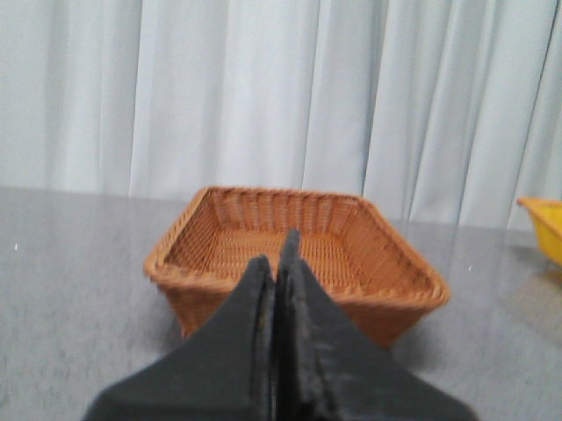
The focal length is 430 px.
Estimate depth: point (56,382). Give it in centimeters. About 29.2 cm.
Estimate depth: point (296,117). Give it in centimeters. About 77.1 cm.
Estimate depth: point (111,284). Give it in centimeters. About 44.4 cm.
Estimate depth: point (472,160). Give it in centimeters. About 80.9 cm.
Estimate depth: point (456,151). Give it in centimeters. About 81.1 cm.
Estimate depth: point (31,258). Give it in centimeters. About 49.1 cm.
